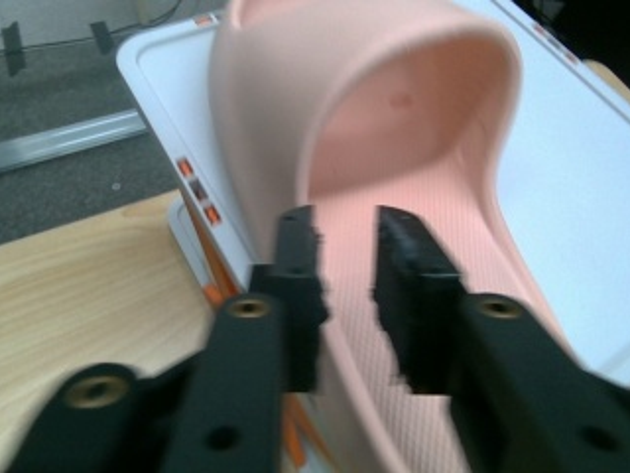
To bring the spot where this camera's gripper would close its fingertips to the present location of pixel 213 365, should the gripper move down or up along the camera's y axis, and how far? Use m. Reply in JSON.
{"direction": "down", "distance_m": 0.016}

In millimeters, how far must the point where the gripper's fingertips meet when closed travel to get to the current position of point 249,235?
72

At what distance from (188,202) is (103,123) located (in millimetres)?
1162

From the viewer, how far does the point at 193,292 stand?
0.336m

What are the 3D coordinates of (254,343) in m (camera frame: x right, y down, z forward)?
(-0.009, 0.016, 0.065)

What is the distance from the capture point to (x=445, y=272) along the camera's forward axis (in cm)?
8.0

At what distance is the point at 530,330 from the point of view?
0.069 meters

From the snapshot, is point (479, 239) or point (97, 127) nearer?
point (479, 239)

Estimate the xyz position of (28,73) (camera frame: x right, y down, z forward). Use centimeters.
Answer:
(-83.6, -47.4, 121.5)

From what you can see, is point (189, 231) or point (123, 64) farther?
point (189, 231)

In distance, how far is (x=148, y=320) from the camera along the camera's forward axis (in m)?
0.321

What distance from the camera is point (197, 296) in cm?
33.5

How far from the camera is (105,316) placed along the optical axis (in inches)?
12.49

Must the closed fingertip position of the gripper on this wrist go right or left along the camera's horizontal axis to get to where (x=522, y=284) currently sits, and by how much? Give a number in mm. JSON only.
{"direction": "right", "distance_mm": 81}

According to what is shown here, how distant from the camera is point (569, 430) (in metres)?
0.050

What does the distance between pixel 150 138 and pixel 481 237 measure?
1.153 meters

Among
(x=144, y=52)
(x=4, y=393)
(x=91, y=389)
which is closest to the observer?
(x=91, y=389)

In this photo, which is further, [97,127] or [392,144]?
[97,127]

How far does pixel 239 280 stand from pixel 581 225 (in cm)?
16.5

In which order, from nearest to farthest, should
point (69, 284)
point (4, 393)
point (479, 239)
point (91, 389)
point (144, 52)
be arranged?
point (91, 389) → point (479, 239) → point (144, 52) → point (4, 393) → point (69, 284)

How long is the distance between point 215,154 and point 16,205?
1.088m

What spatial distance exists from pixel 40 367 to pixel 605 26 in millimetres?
1393

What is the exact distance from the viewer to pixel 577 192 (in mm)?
217

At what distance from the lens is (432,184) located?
7.89 inches

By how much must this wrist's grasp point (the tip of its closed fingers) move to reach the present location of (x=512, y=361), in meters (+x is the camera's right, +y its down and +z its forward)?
(0.022, 0.016, -0.050)

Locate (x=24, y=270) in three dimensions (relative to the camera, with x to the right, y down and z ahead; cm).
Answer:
(-22.5, 2.7, 32.3)
